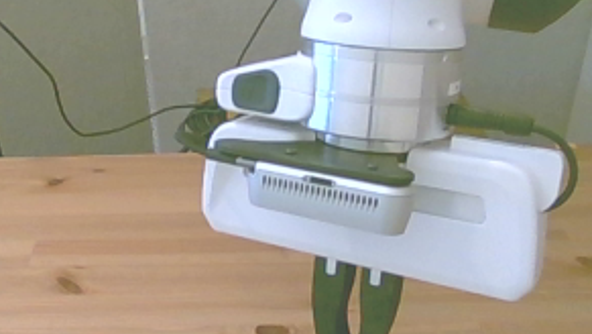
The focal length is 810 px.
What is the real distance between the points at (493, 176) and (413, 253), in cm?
6.1
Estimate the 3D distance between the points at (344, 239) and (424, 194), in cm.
5.3
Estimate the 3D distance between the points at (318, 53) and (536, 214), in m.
0.137
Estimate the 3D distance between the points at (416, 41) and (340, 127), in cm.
5.6
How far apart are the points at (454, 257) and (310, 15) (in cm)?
15.0
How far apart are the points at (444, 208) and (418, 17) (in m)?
0.102
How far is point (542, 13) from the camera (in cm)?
47.2
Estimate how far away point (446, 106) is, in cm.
41.9
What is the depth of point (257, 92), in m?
0.448
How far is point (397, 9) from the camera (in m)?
0.394
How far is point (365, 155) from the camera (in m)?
0.428
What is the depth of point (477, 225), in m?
0.420
